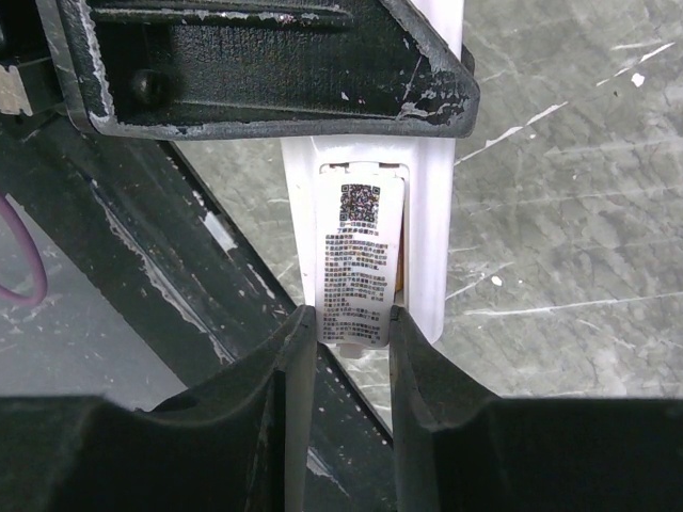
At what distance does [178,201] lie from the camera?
32.2 centimetres

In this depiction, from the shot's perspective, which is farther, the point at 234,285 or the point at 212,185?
the point at 234,285

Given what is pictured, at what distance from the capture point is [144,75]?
0.100 m

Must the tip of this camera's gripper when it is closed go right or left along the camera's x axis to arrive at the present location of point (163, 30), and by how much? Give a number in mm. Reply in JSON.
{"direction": "left", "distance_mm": 41}

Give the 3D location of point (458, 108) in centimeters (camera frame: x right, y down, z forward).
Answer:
(2.7, -3.4, 10.4)

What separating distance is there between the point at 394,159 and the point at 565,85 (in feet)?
0.604

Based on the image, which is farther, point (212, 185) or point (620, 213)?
point (212, 185)

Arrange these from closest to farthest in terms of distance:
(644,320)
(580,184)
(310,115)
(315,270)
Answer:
(310,115) < (315,270) < (580,184) < (644,320)

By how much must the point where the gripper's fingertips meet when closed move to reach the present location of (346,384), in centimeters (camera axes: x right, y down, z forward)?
(0.1, 8.4, 22.0)

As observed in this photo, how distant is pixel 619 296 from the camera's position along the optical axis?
0.971 ft

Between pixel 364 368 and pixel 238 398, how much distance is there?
290 mm

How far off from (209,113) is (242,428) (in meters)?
0.073

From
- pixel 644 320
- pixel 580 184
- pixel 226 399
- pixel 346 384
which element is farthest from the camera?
pixel 346 384

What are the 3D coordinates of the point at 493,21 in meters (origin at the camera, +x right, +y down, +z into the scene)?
(0.082, -0.127, 0.244)

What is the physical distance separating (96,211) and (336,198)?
10.42 inches

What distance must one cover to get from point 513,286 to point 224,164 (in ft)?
0.683

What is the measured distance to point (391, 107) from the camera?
105 mm

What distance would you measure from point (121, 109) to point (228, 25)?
0.028m

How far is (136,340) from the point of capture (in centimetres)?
37.7

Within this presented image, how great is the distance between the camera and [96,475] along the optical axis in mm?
36

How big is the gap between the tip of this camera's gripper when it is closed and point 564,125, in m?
0.191

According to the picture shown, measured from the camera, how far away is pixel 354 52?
3.91 inches

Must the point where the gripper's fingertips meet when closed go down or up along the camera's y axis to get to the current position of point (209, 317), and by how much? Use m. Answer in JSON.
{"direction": "down", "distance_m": 0.029}

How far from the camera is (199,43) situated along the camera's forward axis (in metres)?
0.100

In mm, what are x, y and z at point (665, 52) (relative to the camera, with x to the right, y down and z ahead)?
(173, -109, 234)

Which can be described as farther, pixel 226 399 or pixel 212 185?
pixel 212 185

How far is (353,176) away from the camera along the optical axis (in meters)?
0.124
